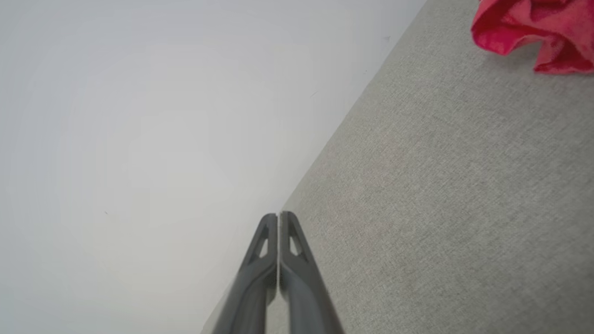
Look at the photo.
What distance is the point at <36, 110> from the camera at? -> Estimated at 42.4 cm.
I want to know how far the point at <417, 173> is from the camera. -> Maybe 23.0 cm.
how much further is the point at <405, 140> than the point at <414, 233> from the cam -> It's 5.4 cm deeper.
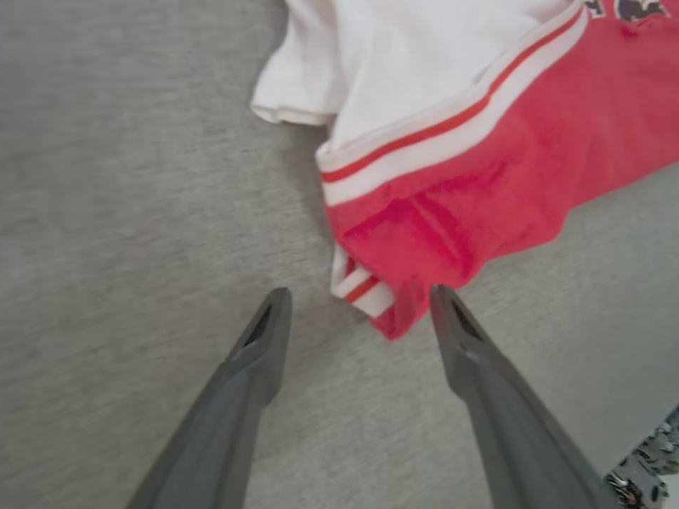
What distance is the point at <358, 288> from the camera at? -> Estimated at 13.5 cm.
I want to know how far the point at <337, 423> is from the camera. -> Maybe 13.6 cm.
how much further is the point at <542, 206> than the point at <109, 380> from the cam -> It's 3.5 cm deeper.
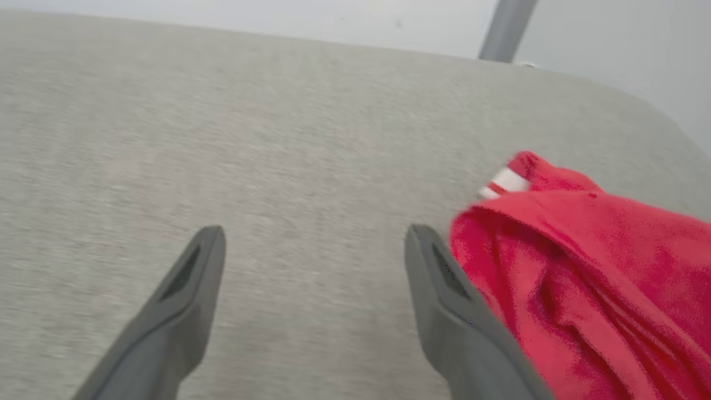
What distance is the point at <502, 82> from the camera at? -> Estimated at 34.1 cm.
I want to know how far the point at <102, 245> is from the camera. -> Maybe 17.6 cm.
how much further is the point at <674, 164> than the point at <608, 256> from the cam -> It's 14.8 cm deeper.
